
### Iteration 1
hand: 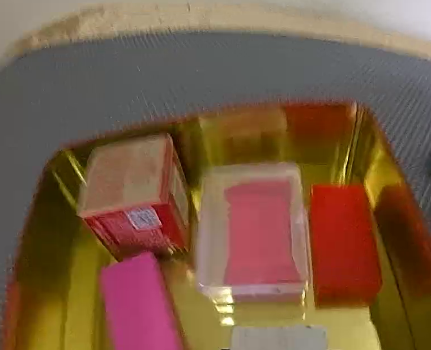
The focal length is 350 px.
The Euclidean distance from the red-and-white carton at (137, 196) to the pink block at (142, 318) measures 57 mm.
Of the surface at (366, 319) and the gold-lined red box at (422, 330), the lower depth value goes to the gold-lined red box at (422, 330).
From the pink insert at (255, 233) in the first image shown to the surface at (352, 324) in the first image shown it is 68 mm.
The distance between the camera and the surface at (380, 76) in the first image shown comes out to 326 mm.

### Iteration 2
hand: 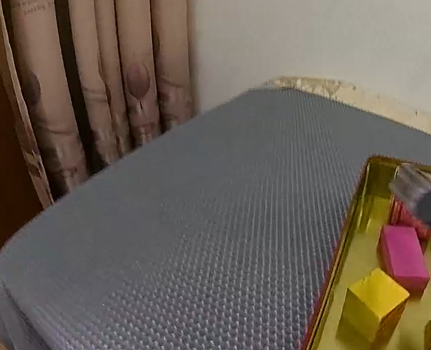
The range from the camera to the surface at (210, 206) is 330 mm.

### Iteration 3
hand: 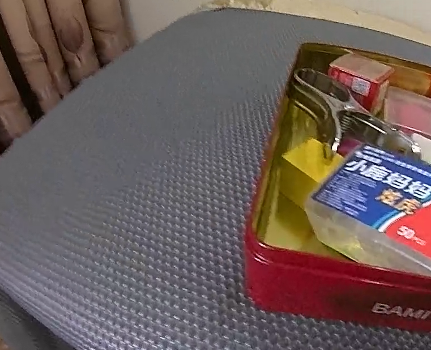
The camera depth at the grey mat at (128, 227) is 228 mm.
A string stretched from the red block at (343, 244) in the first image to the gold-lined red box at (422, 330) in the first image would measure 58 mm.
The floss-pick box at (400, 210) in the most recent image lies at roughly 143 mm from the camera.
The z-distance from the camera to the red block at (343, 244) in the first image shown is 162 mm.
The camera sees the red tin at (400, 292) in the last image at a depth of 122 mm.
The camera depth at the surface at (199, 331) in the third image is 167 mm.
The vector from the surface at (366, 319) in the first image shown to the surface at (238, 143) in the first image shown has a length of 118 mm.
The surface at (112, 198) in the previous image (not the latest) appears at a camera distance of 352 mm.
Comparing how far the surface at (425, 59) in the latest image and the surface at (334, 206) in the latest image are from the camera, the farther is the surface at (425, 59) in the latest image.
